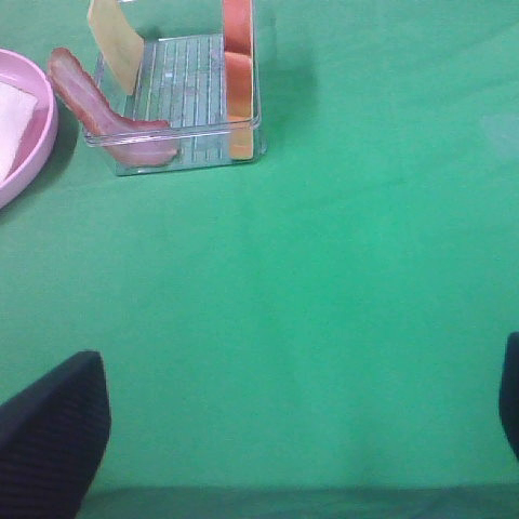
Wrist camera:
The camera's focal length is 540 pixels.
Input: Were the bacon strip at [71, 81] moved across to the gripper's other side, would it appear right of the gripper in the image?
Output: yes
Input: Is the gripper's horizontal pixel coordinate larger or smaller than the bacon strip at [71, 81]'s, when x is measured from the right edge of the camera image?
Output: smaller
